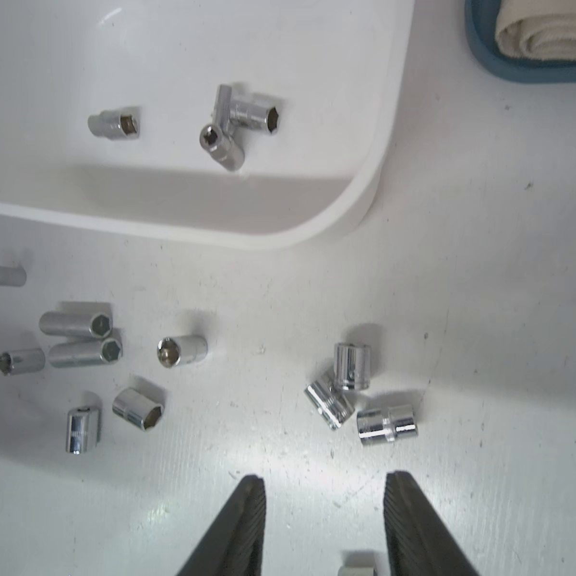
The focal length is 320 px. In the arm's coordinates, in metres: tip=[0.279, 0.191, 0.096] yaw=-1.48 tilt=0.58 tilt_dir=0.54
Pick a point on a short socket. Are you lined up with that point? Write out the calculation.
Short socket: at (353, 354)
Spot straight below the gripper: (343, 412)
Error right in the image ≈ 0.004 m
Error up in the image ≈ 0.027 m
Image right, in the arm's axes = (cos(yaw), sin(yaw)) = (cos(-1.48), sin(-1.48)) = (0.091, -0.996)
Image up, in the arm's axes = (-sin(yaw), cos(yaw)) = (0.996, 0.091)
Move = error right * image right + error up * image up = 0.004 * (0.091, -0.996) + 0.027 * (0.996, 0.091) = (0.027, -0.002) m
New position = tip + move = (0.279, 0.191) + (0.027, -0.002) = (0.306, 0.189) m
Distance to move = sqrt(0.027^2 + (-0.002)^2) = 0.027 m
Lined up (within 0.02 m)? 0.027 >= 0.02, so no
